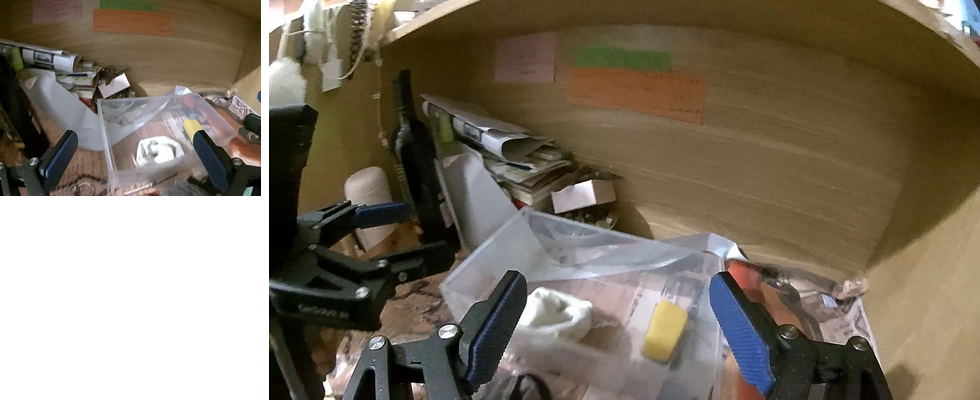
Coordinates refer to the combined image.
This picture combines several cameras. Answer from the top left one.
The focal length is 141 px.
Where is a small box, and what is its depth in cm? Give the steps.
Pixel: (115, 85)
Opposite edges: (100, 92), (127, 79)
Apparent span = √((127 - 100)² + (92 - 79)²) = 30 px
Real span ≈ 7.1 cm
Depth = focal length · real span / apparent span = 141 · 7.1 / 30 = 33.4 cm
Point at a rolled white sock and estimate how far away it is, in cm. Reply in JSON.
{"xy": [157, 151], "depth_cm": 19.9}
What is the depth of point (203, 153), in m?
0.089
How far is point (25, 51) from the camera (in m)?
0.197
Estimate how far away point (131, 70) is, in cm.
39.8
